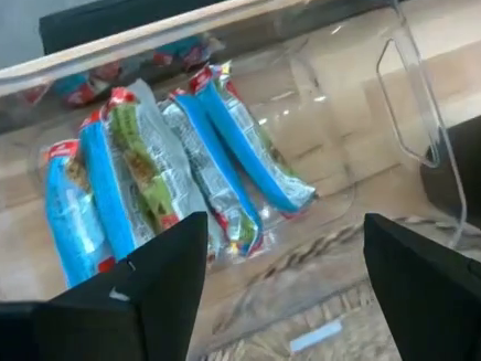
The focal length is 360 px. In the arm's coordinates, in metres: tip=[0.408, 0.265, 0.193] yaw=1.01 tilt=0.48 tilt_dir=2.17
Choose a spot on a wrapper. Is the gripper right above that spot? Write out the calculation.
Wrapper: at (72, 218)
Spot straight below the gripper: (225, 210)
Gap right in the image ≈ -0.102 m
Gap up in the image ≈ -0.005 m
Image right, in the arm's axes = (cos(yaw), sin(yaw)) = (cos(1.01), sin(1.01)) = (0.532, 0.847)
Image up, in the arm's axes = (-sin(yaw), cos(yaw)) = (-0.847, 0.532)
Move = gap right × image right + gap up × image up = -0.102 × (0.532, 0.847) + (-0.005) × (-0.847, 0.532) = (-0.050, -0.089) m
New position = tip + move = (0.408, 0.265) + (-0.050, -0.089) = (0.358, 0.176) m
Length of the move = √((-0.050)² + (-0.089)²) = 0.102 m
Lined up (within 0.02 m)? 0.102 ≥ 0.02, so no
